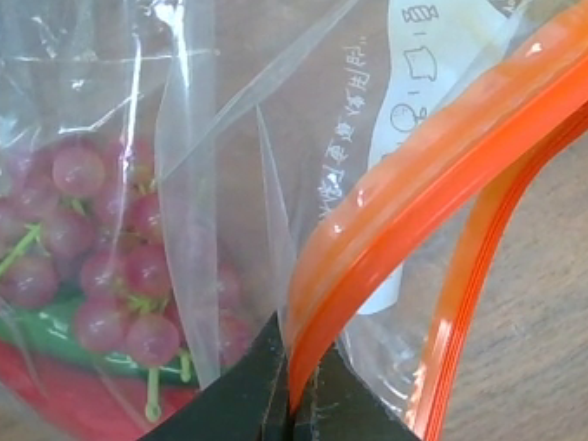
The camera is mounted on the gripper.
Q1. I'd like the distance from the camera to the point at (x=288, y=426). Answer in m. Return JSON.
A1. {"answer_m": 0.091}

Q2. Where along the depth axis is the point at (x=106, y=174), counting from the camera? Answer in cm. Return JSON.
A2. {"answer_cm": 28.0}

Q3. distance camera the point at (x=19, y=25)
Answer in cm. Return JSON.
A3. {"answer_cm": 29.2}

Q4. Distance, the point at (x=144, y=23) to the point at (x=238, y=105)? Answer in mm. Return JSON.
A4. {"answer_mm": 56}

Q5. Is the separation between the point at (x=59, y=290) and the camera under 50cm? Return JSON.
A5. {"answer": true}

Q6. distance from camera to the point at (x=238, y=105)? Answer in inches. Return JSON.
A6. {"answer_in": 11.0}

